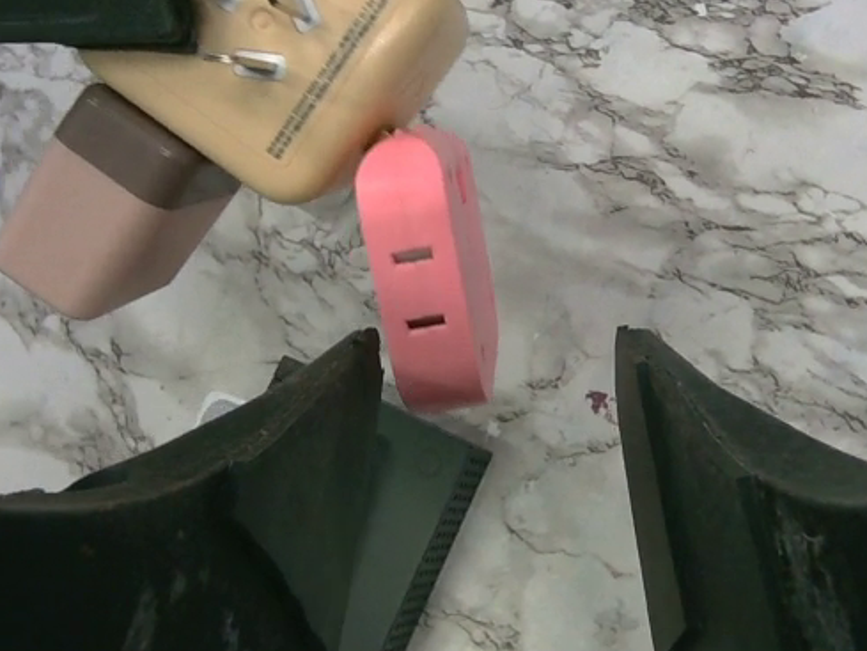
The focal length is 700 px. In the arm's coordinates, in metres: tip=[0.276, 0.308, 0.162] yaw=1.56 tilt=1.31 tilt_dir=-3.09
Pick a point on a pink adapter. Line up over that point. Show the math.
Pink adapter: pixel (419, 203)
Spot straight below the gripper: (501, 348)
Offset right in the image ≈ -0.003 m
Offset up in the image ≈ 0.015 m
Image right, in the arm's axes = (cos(yaw), sin(yaw)) = (cos(1.56), sin(1.56)) = (0.011, 1.000)
Image up, in the arm's axes = (-sin(yaw), cos(yaw)) = (-1.000, 0.011)
Move = offset right × image right + offset up × image up = -0.003 × (0.011, 1.000) + 0.015 × (-1.000, 0.011) = (-0.015, -0.003) m
New position = tip + move = (0.276, 0.308) + (-0.015, -0.003) = (0.261, 0.305) m
Length of the move = √((-0.015)² + (-0.003)²) = 0.015 m
Lined up before the move (within 0.02 m)? 0.015 < 0.02, so yes
